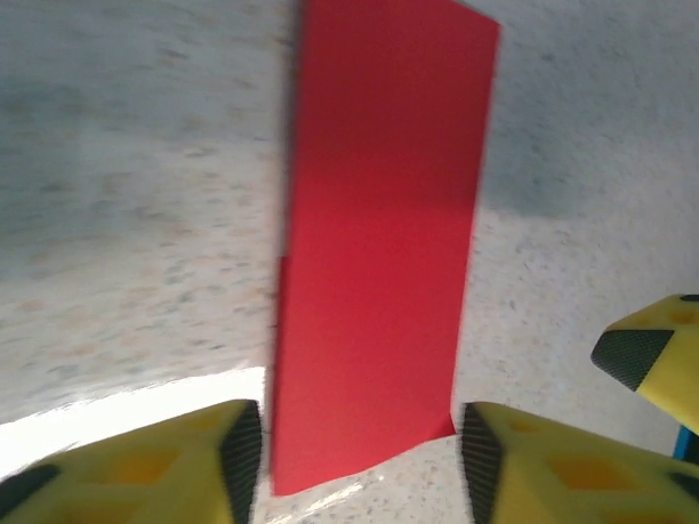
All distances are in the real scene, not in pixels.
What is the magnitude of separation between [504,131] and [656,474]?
17.7 centimetres

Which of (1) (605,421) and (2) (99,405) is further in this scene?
(1) (605,421)

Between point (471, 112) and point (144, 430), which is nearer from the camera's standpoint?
point (144, 430)

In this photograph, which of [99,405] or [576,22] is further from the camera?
[576,22]

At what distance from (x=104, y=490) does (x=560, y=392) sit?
1.026 feet

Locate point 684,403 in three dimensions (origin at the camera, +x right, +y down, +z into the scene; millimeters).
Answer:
(120, 51, 156)

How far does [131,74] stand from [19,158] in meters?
0.034

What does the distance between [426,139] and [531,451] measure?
13.9cm

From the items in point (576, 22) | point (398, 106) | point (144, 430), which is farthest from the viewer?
point (576, 22)

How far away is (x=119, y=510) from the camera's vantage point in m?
0.058

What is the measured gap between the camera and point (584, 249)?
28.1 cm

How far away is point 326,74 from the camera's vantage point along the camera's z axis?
14.9 cm

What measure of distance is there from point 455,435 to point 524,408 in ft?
0.218

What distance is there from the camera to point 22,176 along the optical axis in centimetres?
10.8

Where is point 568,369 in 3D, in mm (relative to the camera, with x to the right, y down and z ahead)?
(153, 75, 307)

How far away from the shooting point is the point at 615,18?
9.53 inches

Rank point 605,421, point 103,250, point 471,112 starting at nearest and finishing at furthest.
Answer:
point 103,250 → point 471,112 → point 605,421

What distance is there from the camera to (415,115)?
17.5 centimetres

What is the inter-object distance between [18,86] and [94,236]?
0.128 ft

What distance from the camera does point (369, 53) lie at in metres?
0.156

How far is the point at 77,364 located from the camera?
125 mm

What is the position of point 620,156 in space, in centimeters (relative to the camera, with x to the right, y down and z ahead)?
(17.6, -6.8, 28.2)

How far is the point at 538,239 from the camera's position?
247mm
